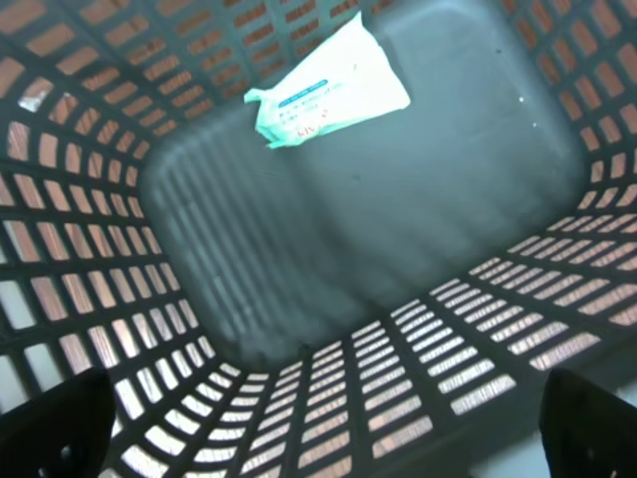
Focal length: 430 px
How far is the surface at (182,347) from me, looking through this camera?
33.0 centimeters.
How far is the surface at (37,94) from me, looking through this camera?
26.0 centimeters.
How far is the surface at (511,133) from me, looking through this camera?
37.7 centimeters.
How far is the surface at (413,397) from me, looking through this camera?
20.1 centimeters.
How far is the surface at (518,373) from me, looking through this camera?
17.3 centimeters.
